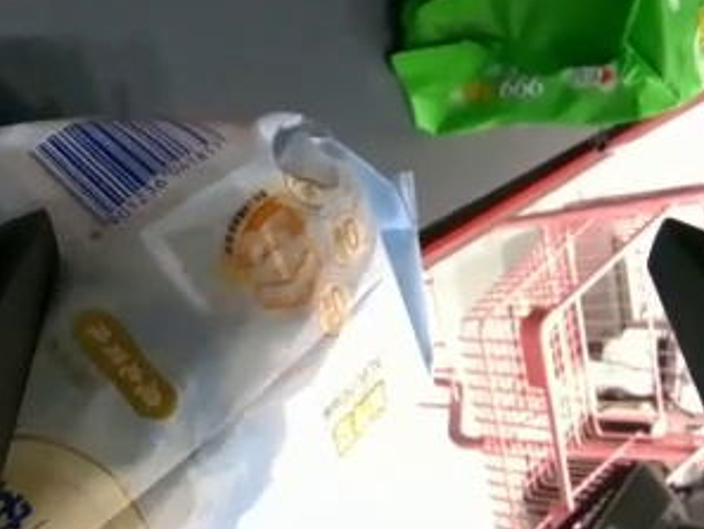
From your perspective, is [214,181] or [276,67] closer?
[214,181]

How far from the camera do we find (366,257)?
14.3cm

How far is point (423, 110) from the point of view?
326mm

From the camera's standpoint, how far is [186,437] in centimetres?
11.2

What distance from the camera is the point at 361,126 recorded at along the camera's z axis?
11.63 inches

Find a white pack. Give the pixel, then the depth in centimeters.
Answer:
(136, 314), 11.4 centimeters

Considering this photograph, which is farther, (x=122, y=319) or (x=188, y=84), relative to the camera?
(x=188, y=84)

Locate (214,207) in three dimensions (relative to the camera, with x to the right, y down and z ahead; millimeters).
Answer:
(-23, -9, 127)

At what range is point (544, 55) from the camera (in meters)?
0.292

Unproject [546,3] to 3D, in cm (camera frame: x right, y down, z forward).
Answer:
(6.9, -9.4, 28.5)

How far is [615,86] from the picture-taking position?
0.931 feet

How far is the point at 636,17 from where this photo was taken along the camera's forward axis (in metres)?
0.272

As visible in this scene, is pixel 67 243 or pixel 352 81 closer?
pixel 67 243

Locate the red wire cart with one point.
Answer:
[562,383]

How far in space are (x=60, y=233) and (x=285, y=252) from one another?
36 mm

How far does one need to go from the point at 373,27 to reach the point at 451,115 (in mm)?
50

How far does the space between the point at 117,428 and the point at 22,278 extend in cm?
2.5

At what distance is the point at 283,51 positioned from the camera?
26.4 centimetres

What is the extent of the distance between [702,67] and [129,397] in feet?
0.902
